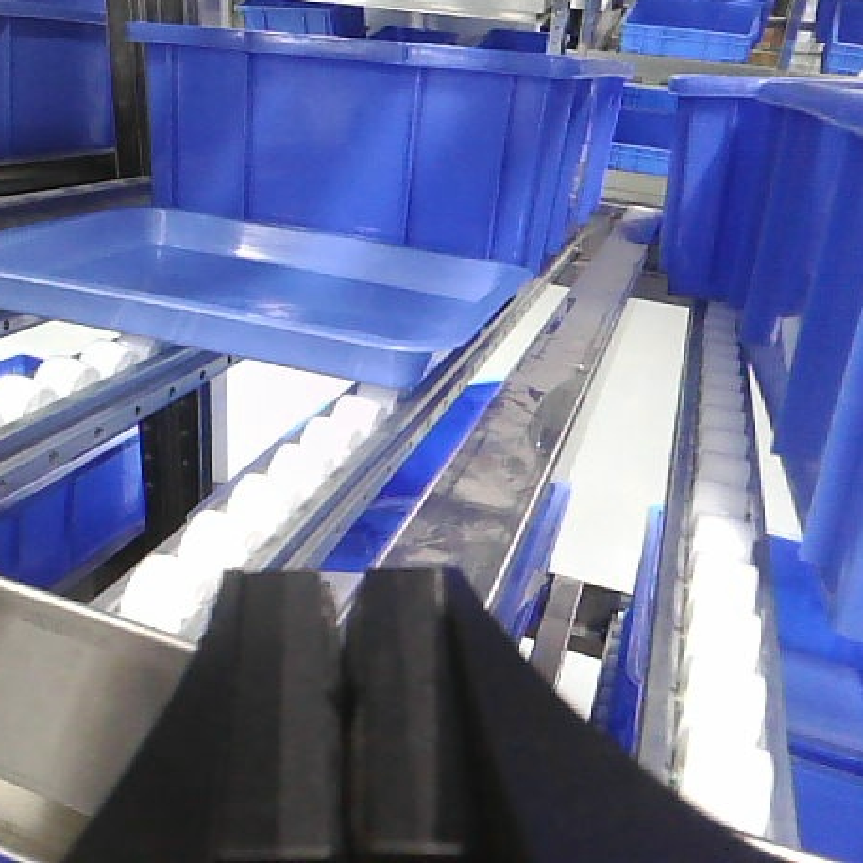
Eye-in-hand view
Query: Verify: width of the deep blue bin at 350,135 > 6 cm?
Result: Yes.
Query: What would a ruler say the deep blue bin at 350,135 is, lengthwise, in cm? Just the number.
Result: 32
